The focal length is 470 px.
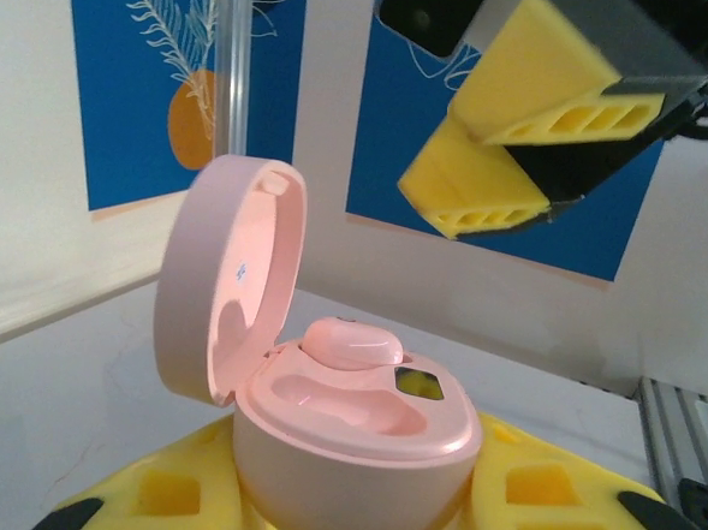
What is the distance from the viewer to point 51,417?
0.45m

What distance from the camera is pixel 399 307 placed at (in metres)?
0.81

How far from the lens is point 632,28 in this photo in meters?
0.13

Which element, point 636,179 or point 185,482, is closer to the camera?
point 185,482

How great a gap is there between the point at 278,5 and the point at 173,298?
800 mm

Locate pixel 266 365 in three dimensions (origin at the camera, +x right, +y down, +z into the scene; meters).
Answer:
(-0.015, 0.017, 0.082)

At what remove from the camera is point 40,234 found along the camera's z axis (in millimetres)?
580

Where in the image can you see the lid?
[225, 283]

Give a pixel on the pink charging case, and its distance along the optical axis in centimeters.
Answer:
(351, 446), 6.0 centimeters

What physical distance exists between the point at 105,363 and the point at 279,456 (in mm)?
558

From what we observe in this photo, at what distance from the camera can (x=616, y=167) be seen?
0.18 metres

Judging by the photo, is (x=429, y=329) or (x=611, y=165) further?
(x=429, y=329)

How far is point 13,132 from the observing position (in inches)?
20.58

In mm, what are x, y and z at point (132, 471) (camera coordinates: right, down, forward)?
(-32, 30, 67)

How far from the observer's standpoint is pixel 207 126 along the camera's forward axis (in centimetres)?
80.3

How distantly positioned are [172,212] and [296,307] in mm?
266

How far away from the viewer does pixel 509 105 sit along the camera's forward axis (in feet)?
0.41

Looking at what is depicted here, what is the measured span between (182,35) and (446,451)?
0.78 m

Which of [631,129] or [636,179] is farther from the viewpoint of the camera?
[636,179]
